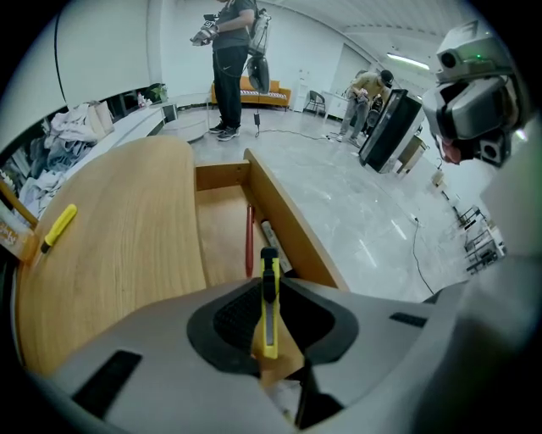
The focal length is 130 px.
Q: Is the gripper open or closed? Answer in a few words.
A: Closed on a yellow object
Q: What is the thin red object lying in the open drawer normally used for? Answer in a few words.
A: Writing or drawing
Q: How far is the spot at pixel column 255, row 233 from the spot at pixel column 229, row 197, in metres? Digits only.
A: 0.110
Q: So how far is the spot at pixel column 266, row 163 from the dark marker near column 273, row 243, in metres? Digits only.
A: 0.932
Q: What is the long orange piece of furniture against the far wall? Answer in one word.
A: Sofa
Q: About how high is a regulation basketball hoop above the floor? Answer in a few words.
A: About 3 metres (10 feet)
